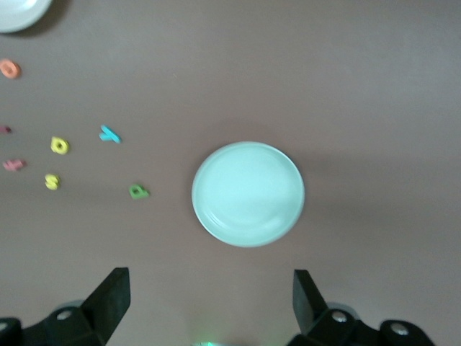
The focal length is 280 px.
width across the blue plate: 8.0 inches
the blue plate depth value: 20.3 inches
